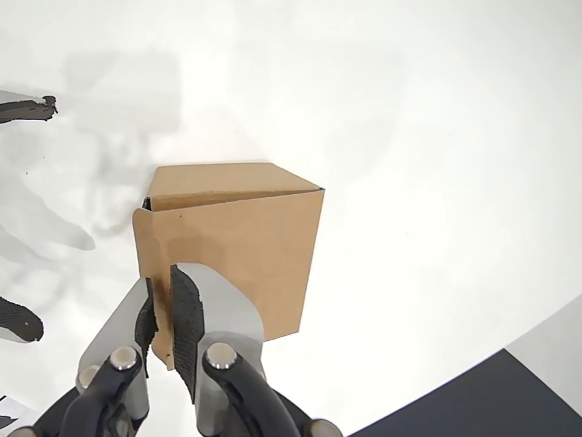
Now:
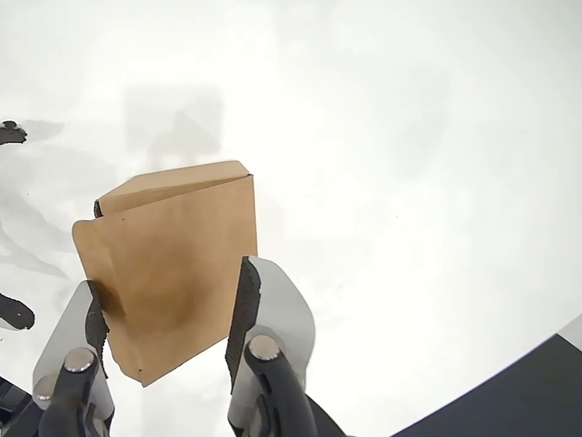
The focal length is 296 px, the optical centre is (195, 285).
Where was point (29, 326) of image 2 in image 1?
[39, 337]
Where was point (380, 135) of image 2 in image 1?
[407, 159]
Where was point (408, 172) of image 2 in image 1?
[424, 196]
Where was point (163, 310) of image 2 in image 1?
hidden
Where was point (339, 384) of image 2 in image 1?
[328, 385]
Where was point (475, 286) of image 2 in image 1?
[458, 302]
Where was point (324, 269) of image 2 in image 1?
[334, 279]
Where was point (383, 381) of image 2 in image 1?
[366, 382]
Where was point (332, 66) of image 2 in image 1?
[378, 85]
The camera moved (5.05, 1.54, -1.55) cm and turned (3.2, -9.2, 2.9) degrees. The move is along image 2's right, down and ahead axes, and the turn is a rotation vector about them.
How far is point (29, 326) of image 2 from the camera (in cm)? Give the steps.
Same point in image 1: (39, 337)
Lens distortion: small
Without the rotation = (39, 337) rotated by (-3.2, 9.2, -2.9) degrees = (97, 356)
Disparity in x = 97 − 29 = 68 px
Pixels from centre = 97 − 195 = -98 px
Depth = (focal length × move right − pixels from centre × move ahead) ÷ disparity = (296 × 5.05 − (-98) × (-1.55)) ÷ 68 = (1494.8 − 151.9) ÷ 68 = 1342.9 ÷ 68 = 19.7 cm
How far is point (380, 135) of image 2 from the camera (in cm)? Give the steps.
Same point in image 1: (407, 159)
Lens distortion: too large to triangulate
Estimated depth ≈ 19.5 cm
